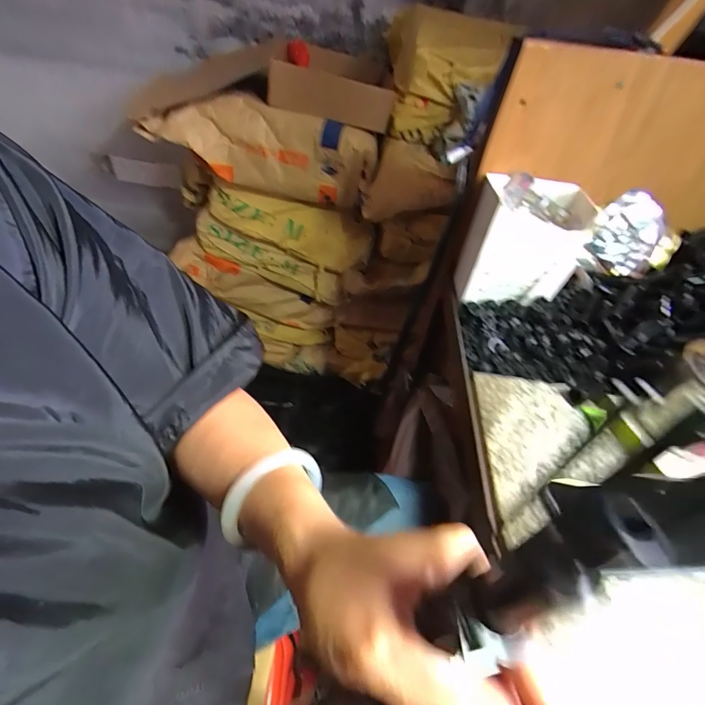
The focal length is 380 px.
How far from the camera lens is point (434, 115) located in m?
0.881

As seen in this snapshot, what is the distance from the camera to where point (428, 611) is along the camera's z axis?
0.454 feet

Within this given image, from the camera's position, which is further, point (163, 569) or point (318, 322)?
point (318, 322)

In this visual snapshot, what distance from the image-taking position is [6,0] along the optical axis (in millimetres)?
1191

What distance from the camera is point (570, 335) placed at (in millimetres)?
467

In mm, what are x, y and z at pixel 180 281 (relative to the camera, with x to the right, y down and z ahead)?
(-126, -52, 283)

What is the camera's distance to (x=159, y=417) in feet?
0.862

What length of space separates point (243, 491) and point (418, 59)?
1.017 meters

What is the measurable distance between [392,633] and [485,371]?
0.349m

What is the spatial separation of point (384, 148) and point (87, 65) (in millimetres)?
1117

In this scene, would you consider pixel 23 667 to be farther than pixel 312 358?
No

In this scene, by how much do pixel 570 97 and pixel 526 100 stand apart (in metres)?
0.050

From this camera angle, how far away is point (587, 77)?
1.335 feet

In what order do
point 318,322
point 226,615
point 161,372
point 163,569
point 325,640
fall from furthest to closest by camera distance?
point 318,322, point 226,615, point 161,372, point 163,569, point 325,640

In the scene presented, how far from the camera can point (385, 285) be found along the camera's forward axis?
1.151 meters

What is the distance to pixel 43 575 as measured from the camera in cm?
16.3

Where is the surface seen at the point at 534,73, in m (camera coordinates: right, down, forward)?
(0.187, -0.285, 0.393)

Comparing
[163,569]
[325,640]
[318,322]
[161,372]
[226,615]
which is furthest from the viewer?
[318,322]

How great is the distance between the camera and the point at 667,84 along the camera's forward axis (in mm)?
410

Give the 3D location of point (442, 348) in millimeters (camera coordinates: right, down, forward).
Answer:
(170, -8, 725)

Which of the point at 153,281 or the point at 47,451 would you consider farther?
the point at 153,281

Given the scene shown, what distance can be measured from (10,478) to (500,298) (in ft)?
1.699

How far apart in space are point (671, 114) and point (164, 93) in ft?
4.843
